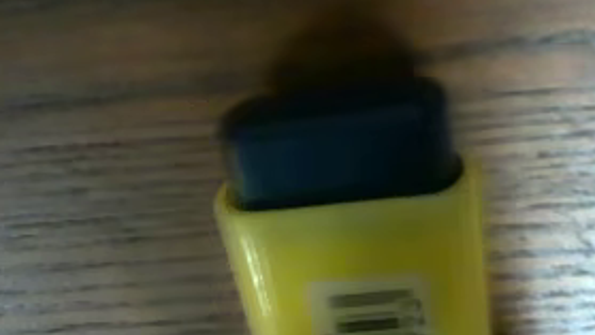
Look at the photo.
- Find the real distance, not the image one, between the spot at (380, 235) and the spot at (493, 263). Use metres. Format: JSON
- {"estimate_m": 0.019}
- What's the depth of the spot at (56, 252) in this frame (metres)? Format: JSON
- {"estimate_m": 0.088}
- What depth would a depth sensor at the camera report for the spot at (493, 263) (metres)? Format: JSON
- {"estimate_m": 0.080}
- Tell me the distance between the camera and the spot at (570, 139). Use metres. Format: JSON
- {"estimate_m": 0.072}
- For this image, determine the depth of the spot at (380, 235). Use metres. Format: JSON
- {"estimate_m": 0.069}
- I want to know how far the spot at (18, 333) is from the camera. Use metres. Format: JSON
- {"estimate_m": 0.094}
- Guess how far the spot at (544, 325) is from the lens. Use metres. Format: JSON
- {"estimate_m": 0.083}
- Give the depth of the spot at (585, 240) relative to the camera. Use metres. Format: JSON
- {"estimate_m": 0.077}
